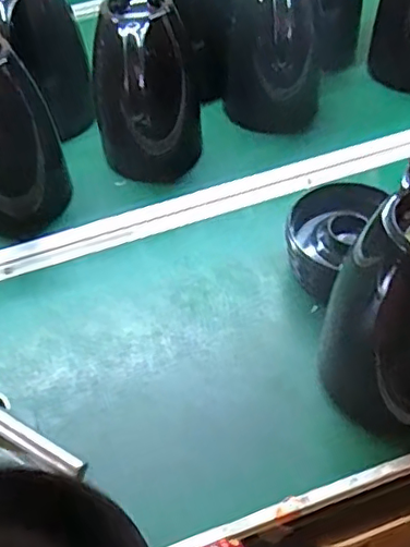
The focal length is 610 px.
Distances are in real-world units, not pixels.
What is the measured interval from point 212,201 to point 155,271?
4.77 inches

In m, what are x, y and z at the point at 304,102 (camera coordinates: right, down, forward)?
(0.136, -0.233, 0.838)

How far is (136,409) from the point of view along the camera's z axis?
0.57 m

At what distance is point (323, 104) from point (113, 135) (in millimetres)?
292

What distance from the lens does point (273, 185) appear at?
741mm

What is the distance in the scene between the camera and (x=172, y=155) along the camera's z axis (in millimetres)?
777

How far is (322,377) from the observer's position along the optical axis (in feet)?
1.81

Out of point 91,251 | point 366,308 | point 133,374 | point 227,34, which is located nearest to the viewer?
point 366,308

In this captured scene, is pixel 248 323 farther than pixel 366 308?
Yes

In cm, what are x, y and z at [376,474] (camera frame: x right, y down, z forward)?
(14.0, 16.4, 51.4)

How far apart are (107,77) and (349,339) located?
44.2 centimetres

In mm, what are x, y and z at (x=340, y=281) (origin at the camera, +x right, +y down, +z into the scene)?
(110, 7, 505)

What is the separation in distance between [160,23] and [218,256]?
296mm

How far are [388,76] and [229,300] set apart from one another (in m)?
0.46

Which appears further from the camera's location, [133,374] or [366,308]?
[133,374]

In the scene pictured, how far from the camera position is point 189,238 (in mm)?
698

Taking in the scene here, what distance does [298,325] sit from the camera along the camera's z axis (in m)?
0.62

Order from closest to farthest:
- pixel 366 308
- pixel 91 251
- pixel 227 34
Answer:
pixel 366 308 < pixel 91 251 < pixel 227 34

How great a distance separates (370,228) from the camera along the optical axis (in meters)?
0.46

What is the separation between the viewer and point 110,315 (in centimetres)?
62.8

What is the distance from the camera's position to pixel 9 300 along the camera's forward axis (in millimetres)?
648

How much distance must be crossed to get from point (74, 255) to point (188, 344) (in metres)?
0.18
